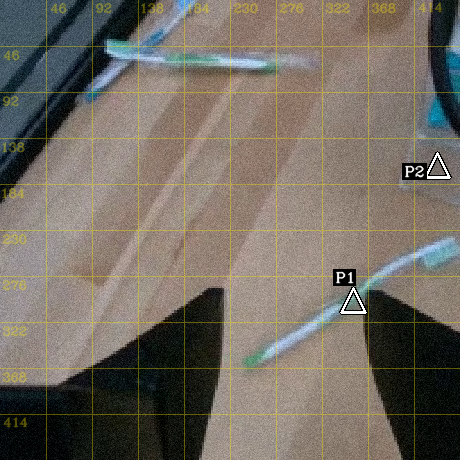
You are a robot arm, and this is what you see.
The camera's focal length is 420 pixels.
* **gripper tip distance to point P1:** 21 cm.
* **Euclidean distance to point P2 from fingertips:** 29 cm.
